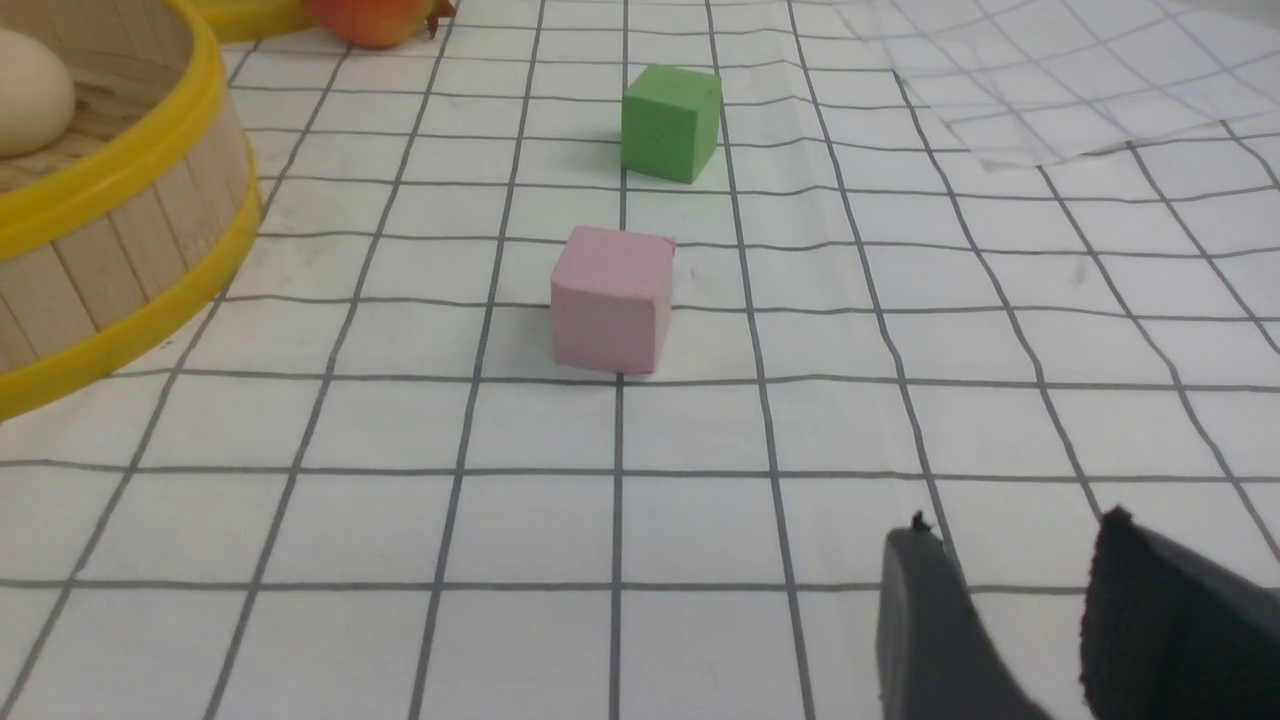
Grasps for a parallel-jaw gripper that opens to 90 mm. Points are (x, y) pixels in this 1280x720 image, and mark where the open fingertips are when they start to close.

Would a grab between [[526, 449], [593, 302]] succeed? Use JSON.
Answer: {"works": false, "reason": "finger_hits_object"}

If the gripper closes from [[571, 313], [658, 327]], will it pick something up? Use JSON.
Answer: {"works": false, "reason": "too_narrow"}

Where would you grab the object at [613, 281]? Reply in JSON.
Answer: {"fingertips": [[531, 308], [700, 332]]}

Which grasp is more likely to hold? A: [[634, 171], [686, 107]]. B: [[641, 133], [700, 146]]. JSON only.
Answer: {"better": "A", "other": "too_narrow"}

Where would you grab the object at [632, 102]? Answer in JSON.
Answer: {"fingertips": [[611, 127], [732, 153]]}

